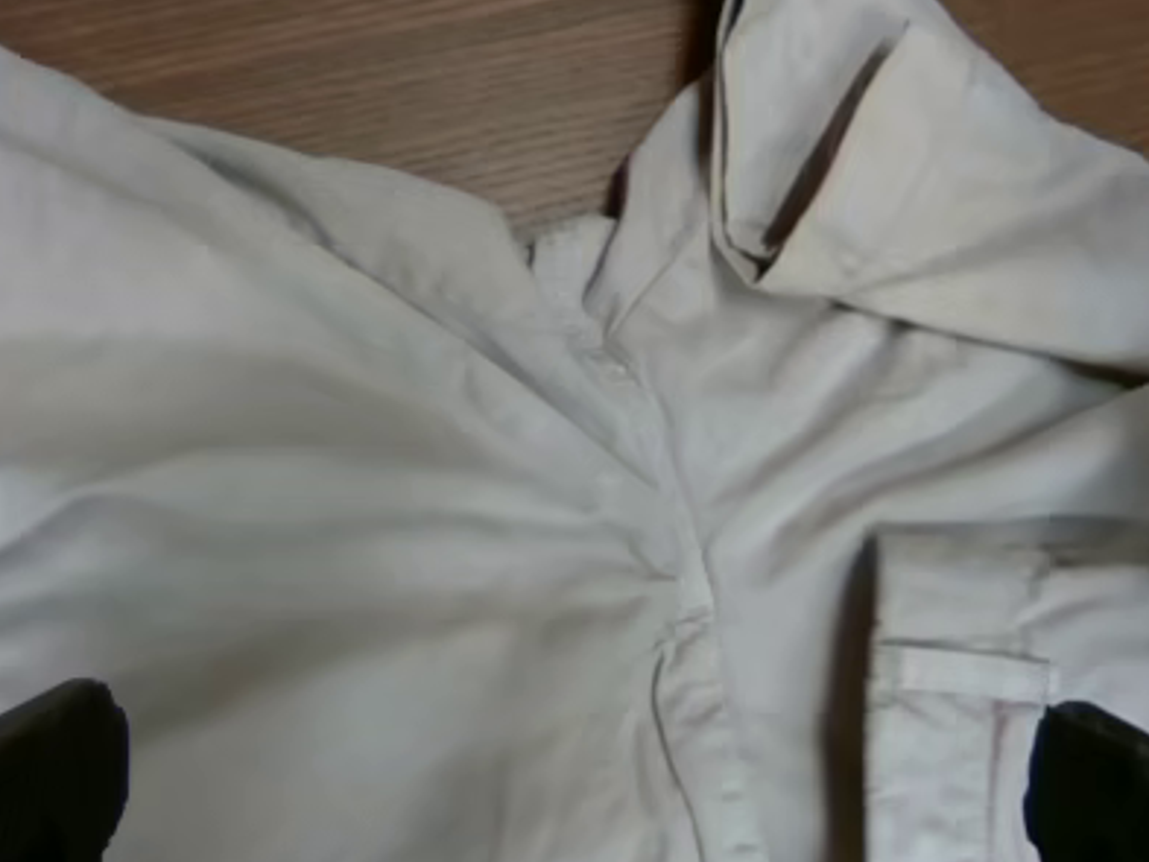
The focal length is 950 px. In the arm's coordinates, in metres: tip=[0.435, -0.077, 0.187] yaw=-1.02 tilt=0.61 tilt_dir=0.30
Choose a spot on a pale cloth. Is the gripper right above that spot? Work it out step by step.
Pale cloth: pixel (513, 544)
Spot straight below the gripper: (470, 597)
Offset right in the image: about 0.013 m
Offset up in the image: about 0.015 m
Image right, in the arm's axes = (cos(yaw), sin(yaw)) = (cos(-1.02), sin(-1.02)) = (0.523, -0.852)
Image up, in the arm's axes = (-sin(yaw), cos(yaw)) = (0.852, 0.523)
Move = offset right * image right + offset up * image up = 0.013 * (0.523, -0.852) + 0.015 * (0.852, 0.523) = (0.020, -0.003) m
New position = tip + move = (0.435, -0.077) + (0.020, -0.003) = (0.455, -0.080) m
Length of the move = sqrt(0.020^2 + (-0.003)^2) = 0.02022 m
Lined up (within 0.02 m)? 0.02022 >= 0.02, so no
